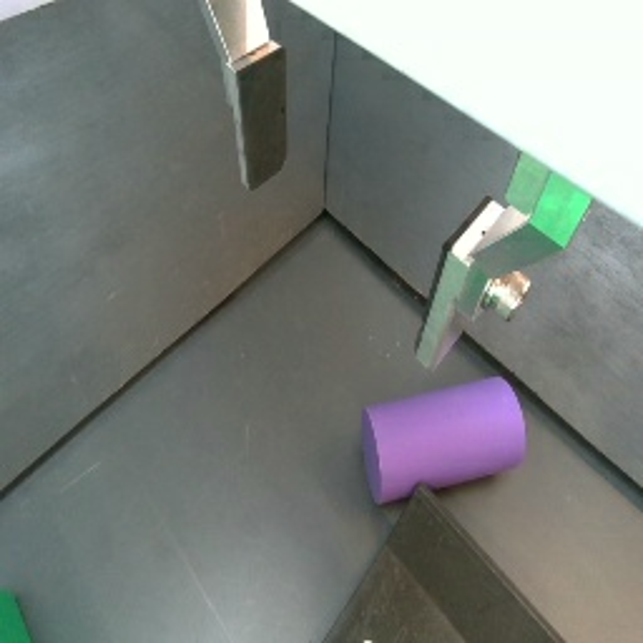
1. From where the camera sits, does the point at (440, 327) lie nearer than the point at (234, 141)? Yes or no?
yes
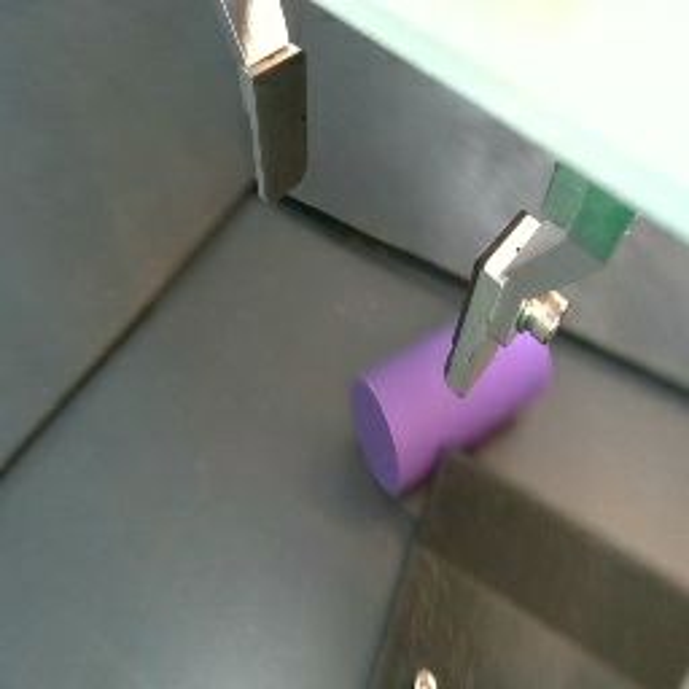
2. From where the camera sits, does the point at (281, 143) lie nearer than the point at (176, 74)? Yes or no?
yes
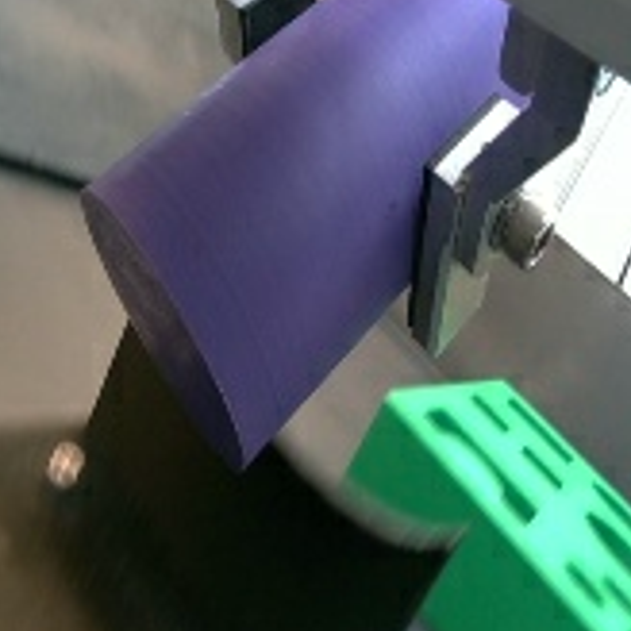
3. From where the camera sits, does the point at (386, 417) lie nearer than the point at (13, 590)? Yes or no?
no
